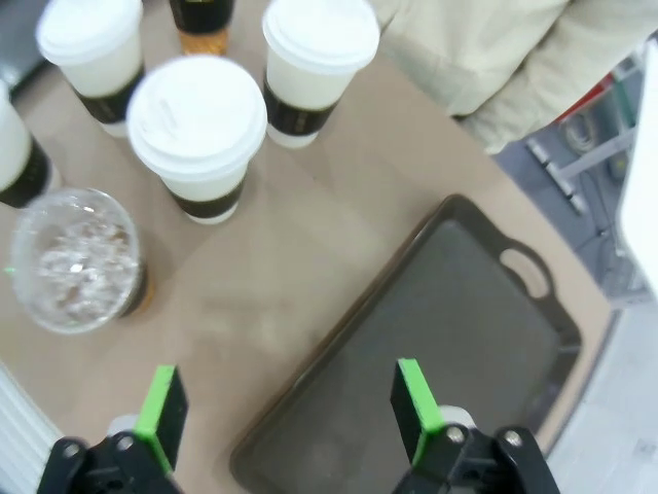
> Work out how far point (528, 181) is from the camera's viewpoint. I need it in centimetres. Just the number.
172.3
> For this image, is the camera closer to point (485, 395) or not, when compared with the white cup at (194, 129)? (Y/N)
N
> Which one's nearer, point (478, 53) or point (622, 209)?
point (478, 53)
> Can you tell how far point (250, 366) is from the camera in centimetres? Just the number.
34.4
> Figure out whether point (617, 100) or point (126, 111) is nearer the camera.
point (126, 111)
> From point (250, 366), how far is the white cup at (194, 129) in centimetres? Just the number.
23.0
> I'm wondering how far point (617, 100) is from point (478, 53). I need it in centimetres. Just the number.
257.1
